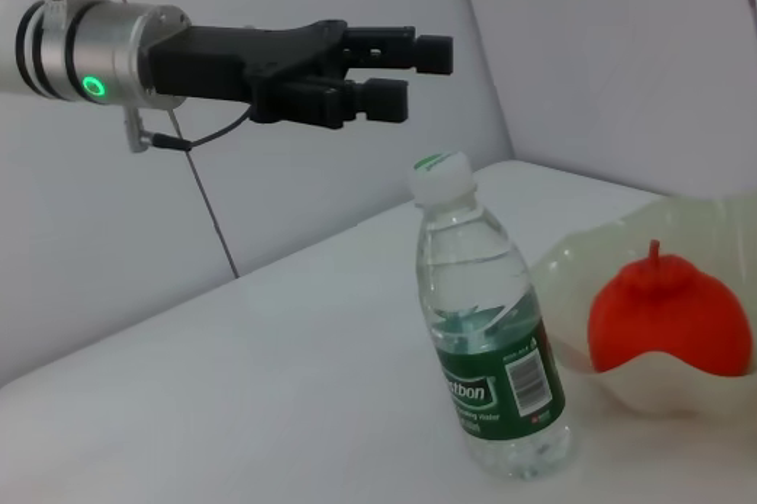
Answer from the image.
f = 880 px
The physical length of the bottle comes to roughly 18.0 cm.
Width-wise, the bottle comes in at 5.8 cm.
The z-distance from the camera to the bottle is 44.9 cm.
